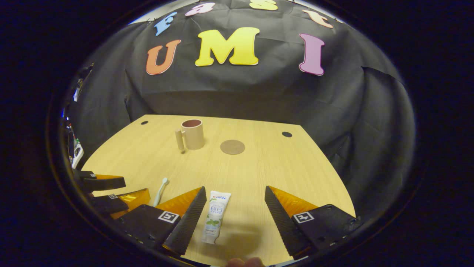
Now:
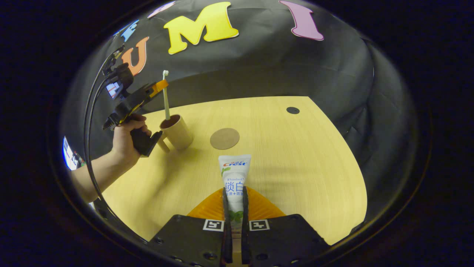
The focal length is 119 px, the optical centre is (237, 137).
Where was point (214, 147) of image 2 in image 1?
[223, 152]
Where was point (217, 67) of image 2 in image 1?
[233, 89]
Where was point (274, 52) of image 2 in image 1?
[281, 85]
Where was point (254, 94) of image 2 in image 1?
[257, 117]
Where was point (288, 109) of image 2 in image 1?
[283, 133]
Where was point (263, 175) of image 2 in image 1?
[263, 175]
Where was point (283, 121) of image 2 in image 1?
[279, 141]
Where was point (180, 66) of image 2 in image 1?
[202, 78]
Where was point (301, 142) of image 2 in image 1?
[292, 156]
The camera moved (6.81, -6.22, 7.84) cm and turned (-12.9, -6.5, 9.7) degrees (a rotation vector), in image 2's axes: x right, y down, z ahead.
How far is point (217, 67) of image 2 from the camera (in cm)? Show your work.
In image 1: (233, 89)
Lens distortion: too large to triangulate
Estimated depth ≈ 41.7 cm
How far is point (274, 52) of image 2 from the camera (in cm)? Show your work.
In image 1: (281, 85)
Lens distortion: too large to triangulate
Estimated depth ≈ 34.0 cm
